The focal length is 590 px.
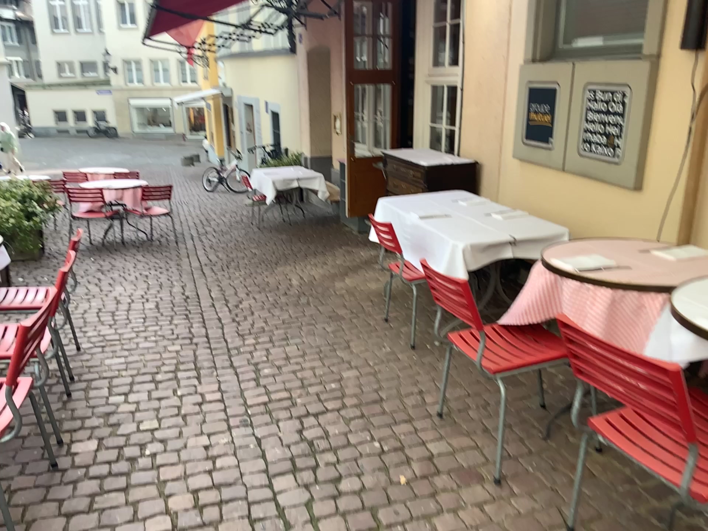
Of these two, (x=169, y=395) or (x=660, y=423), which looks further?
(x=169, y=395)

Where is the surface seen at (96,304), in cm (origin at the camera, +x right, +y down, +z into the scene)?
(-196, 30, 461)

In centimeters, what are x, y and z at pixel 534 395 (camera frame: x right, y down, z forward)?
(90, 63, 285)

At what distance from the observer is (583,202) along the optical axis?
3.91 metres

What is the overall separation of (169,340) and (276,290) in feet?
4.17

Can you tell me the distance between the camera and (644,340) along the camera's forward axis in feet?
6.36

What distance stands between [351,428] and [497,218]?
185 centimetres

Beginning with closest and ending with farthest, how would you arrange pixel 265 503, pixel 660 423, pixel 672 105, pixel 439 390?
pixel 660 423
pixel 265 503
pixel 439 390
pixel 672 105

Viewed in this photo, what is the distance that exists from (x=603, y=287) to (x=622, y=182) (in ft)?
5.45

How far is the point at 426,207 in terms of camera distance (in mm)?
4160

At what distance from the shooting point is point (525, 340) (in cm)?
242

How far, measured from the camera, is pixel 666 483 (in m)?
1.76

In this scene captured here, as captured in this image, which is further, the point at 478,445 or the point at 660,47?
the point at 660,47

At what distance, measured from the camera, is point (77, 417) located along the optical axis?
108 inches

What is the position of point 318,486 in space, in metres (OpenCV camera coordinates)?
(-0.11, 0.83, 2.21)

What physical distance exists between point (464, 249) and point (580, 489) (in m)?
1.59

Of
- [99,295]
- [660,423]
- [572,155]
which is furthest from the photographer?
[99,295]

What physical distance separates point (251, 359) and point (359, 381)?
0.73 meters

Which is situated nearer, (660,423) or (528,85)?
(660,423)

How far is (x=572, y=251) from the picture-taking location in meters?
2.44

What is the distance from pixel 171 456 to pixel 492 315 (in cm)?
236

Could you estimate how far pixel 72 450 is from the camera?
2.47 m

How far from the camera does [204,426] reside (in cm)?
269
